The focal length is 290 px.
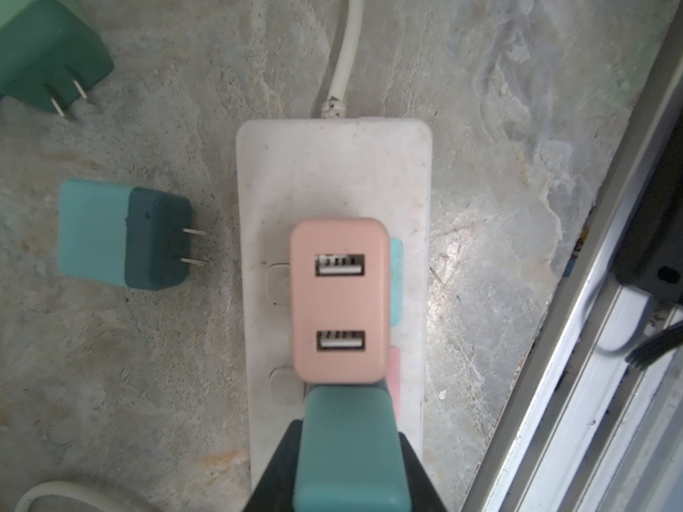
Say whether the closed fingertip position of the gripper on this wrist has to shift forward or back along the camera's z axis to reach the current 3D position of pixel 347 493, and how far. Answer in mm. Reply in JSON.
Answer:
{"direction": "back", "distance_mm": 35}

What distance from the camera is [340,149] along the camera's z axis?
11.4 cm

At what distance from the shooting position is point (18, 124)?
5.70 inches

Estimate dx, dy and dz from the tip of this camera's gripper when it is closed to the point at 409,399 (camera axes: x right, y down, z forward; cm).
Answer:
(3.0, 0.2, 2.9)

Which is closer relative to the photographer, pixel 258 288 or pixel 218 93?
pixel 258 288

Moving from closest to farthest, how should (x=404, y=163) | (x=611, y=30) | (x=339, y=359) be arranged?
(x=339, y=359)
(x=404, y=163)
(x=611, y=30)

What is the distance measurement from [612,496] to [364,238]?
0.206 metres

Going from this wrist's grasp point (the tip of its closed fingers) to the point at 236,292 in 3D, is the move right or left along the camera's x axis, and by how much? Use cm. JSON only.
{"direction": "left", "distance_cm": 5.4}

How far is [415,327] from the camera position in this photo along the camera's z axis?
0.118m

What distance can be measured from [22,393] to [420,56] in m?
0.267

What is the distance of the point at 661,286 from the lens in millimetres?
135

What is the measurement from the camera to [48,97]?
133mm

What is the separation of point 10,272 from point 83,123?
3.31 inches

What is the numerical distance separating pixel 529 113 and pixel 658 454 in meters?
0.179

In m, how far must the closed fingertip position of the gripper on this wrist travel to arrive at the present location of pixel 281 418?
0.040

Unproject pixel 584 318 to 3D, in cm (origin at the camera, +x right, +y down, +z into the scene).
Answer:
(12.6, 3.1, 14.7)

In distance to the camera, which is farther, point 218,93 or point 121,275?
point 218,93

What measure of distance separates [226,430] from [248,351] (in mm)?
67

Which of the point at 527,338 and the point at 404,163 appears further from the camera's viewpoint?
the point at 527,338

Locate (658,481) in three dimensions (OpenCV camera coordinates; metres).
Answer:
(0.170, 0.113, 0.148)

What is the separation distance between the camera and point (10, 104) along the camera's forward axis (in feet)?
0.473

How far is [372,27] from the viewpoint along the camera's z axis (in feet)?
0.461

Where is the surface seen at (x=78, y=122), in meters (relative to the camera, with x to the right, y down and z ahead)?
(-0.130, -0.062, 0.145)

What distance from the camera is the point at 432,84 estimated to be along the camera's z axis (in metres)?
0.142

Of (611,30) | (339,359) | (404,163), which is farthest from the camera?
(611,30)

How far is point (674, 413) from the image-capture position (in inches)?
5.72

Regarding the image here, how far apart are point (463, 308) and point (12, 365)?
24.6cm
